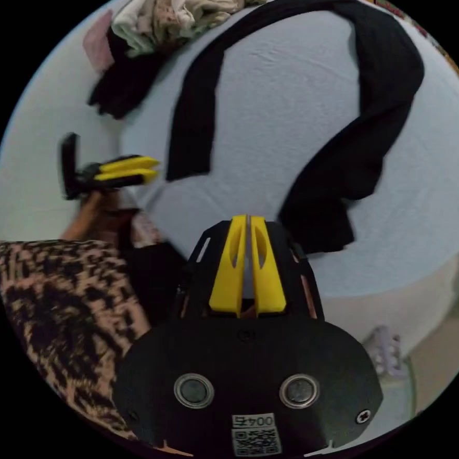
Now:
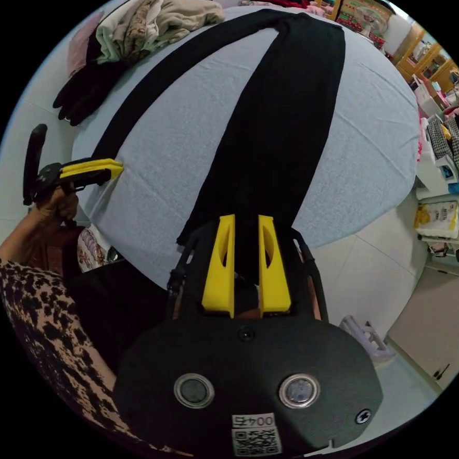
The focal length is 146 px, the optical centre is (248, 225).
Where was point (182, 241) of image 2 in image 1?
hidden
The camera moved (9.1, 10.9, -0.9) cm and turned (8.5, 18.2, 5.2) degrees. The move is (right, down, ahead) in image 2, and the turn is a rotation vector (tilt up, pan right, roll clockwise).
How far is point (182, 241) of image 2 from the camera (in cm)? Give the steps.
In image 1: hidden, so can't triangulate
Depth by eye: about 28.8 cm
